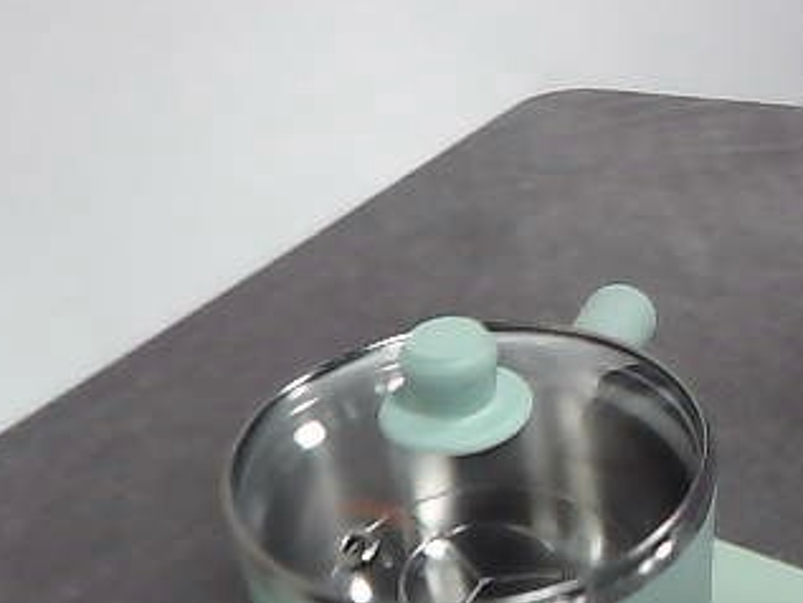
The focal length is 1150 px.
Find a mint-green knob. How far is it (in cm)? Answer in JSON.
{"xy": [462, 404], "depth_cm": 36.1}
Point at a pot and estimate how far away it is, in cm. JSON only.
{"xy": [439, 454], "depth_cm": 37.7}
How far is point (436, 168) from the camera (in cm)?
96.5
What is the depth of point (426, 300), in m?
0.774
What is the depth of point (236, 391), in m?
0.718
